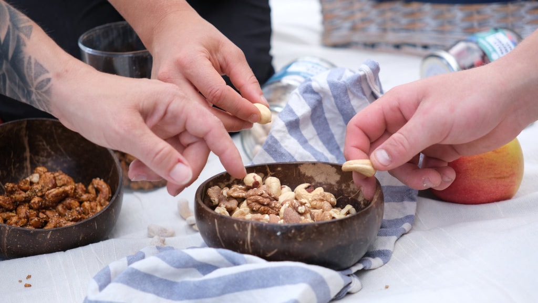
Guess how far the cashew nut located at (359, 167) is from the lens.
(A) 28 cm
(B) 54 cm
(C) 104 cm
B

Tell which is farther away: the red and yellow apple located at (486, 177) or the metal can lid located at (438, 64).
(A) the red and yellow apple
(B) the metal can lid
B

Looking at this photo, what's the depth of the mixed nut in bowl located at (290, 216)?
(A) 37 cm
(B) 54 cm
B

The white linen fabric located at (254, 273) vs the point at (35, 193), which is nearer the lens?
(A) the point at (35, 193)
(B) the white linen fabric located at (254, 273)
B

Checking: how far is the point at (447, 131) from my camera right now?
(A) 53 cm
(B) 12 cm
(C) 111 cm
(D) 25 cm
A

